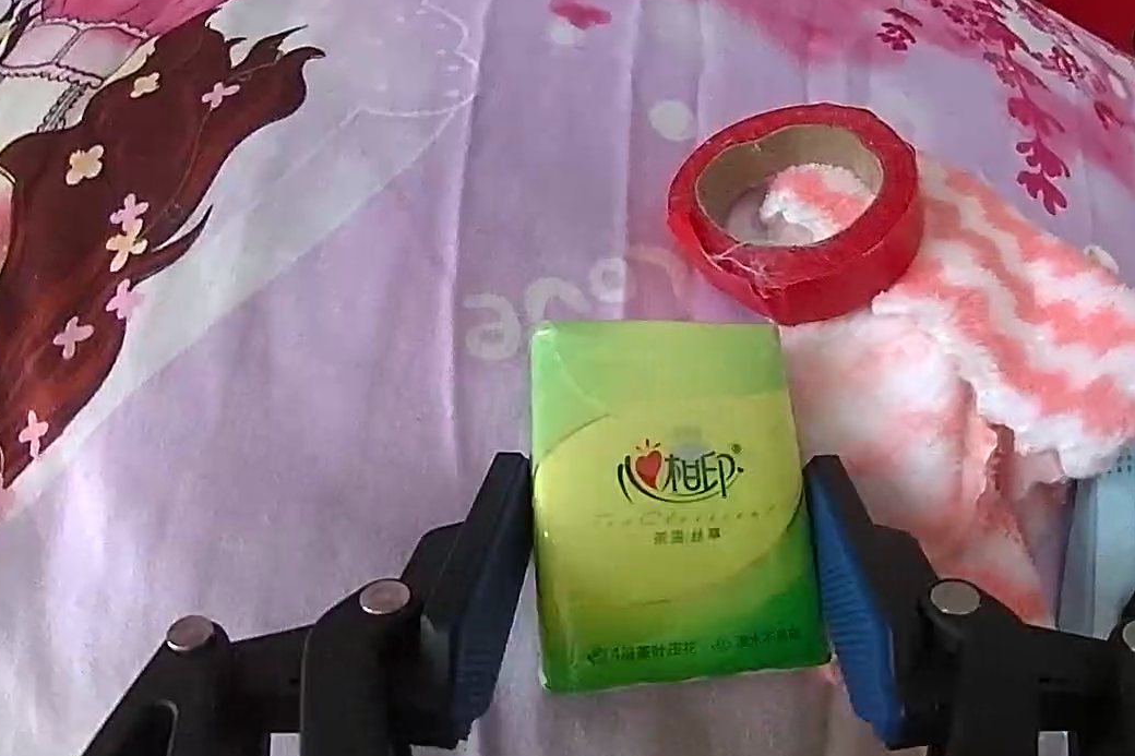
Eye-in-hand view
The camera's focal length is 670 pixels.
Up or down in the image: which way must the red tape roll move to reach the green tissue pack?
down
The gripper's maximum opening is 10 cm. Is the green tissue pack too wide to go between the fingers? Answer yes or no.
no
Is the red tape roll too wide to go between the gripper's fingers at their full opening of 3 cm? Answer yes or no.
yes
